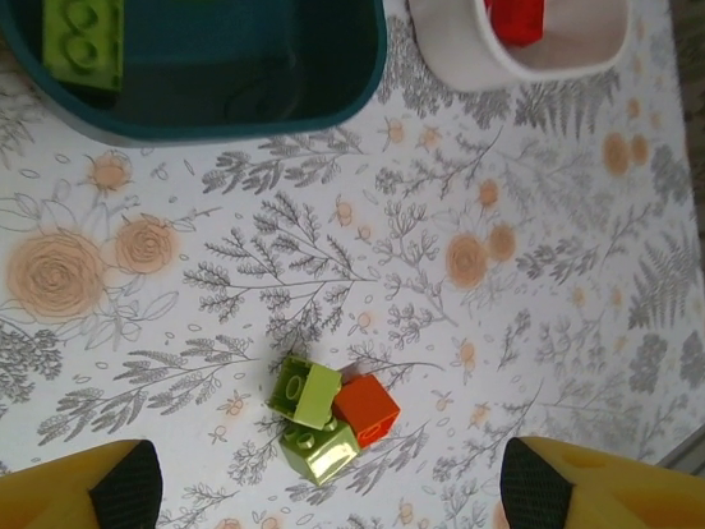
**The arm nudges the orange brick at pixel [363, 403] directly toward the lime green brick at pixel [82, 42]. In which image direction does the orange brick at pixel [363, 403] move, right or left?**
left

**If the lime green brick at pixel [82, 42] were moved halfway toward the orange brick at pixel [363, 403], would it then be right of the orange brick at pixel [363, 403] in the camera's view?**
no

